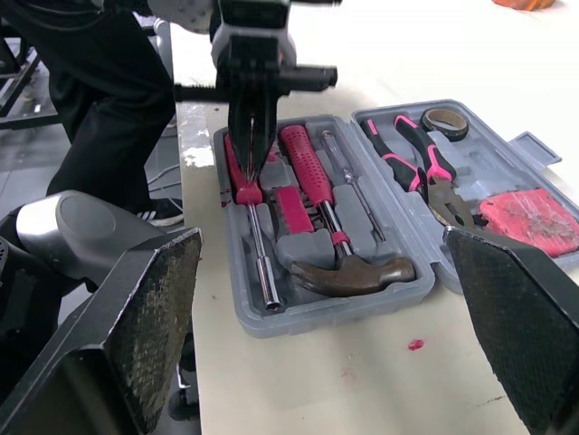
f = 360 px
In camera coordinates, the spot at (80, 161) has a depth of 31.4 in.
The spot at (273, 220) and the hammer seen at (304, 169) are 2.1 in apart.
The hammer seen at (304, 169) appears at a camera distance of 11.0 in.
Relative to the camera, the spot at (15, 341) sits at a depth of 9.9 in.
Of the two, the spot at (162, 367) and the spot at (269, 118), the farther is the spot at (269, 118).
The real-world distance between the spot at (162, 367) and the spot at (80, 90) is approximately 37.9 in.
